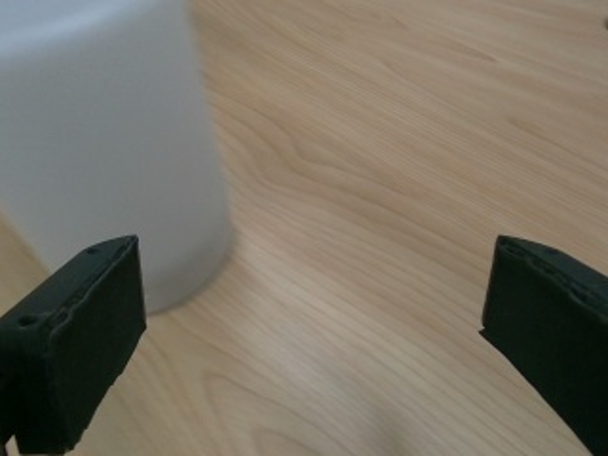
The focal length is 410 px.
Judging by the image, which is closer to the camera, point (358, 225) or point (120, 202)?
point (120, 202)

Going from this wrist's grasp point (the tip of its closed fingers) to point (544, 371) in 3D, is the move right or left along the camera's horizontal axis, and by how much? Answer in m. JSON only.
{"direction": "right", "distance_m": 0.044}

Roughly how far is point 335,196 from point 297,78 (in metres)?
0.107

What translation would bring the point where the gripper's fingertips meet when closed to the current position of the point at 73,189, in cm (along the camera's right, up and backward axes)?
(-7.1, 1.8, -0.6)

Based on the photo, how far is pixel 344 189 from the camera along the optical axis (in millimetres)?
218

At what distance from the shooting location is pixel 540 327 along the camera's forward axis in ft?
0.265

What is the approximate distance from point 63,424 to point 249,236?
14.1 centimetres

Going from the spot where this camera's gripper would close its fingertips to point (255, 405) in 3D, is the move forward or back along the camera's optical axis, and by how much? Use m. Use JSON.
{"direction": "forward", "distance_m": 0.040}

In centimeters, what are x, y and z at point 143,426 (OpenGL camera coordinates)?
(-5.9, -7.3, -14.7)

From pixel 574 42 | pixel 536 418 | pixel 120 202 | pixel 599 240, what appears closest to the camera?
pixel 120 202

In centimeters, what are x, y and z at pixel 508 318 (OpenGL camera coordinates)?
(4.3, -1.9, -9.0)

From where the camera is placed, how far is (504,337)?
91 mm

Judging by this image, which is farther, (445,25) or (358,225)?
(445,25)

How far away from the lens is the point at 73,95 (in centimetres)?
10.1

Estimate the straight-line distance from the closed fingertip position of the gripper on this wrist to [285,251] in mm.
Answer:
83

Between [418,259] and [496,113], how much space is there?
0.122 metres

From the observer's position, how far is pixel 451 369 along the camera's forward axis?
163 mm

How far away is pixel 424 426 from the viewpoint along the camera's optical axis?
0.150 meters

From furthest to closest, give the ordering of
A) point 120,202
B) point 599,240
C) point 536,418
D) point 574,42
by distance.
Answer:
point 574,42, point 599,240, point 536,418, point 120,202

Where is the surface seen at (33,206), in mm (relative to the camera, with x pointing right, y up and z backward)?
(-84, 7, -122)

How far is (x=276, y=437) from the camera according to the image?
146 millimetres

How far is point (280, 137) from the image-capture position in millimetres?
243

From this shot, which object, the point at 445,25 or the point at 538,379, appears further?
the point at 445,25

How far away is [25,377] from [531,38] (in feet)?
1.171

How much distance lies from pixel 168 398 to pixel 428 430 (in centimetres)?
9.6

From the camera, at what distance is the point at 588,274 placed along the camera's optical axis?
77mm

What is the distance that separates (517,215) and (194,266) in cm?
15.6
